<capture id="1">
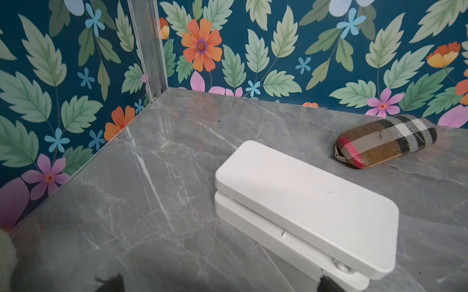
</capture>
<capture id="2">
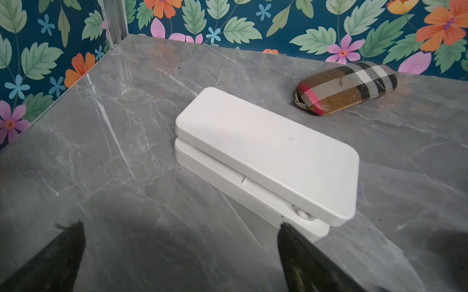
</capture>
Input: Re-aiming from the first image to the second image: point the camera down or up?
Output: Down
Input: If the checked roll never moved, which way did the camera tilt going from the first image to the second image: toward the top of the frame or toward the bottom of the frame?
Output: Toward the bottom of the frame
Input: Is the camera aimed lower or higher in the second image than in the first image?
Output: Lower
